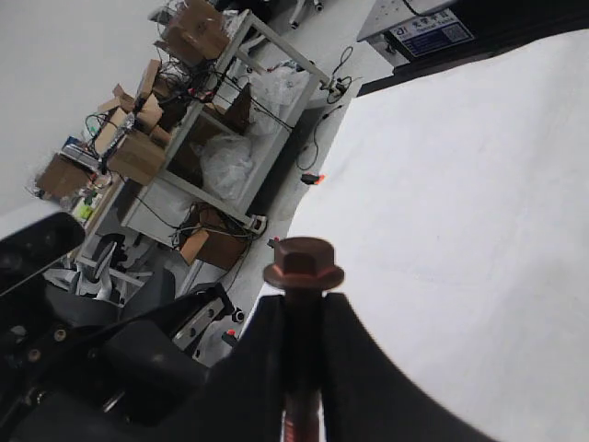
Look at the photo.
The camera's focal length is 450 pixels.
What's farther from the viewpoint: the surface at (34, 63) or the surface at (444, 346)?
the surface at (34, 63)
Depth estimate for the surface at (537, 281), please.
approximately 37.9 centimeters
Could you work out the distance between the surface at (34, 63) and the surface at (538, 260)?
approximately 371.4 centimeters
need distance the surface at (33, 265) to the surface at (91, 160)
approximately 270.2 centimeters
Which is the more distant of the surface at (91, 160) and the surface at (538, 260)?
the surface at (91, 160)
How far is the surface at (306, 40) from where the picture was taken?
approximately 331.4 centimeters
What depth does the camera see the surface at (33, 265) at?
approximately 17.7 centimeters
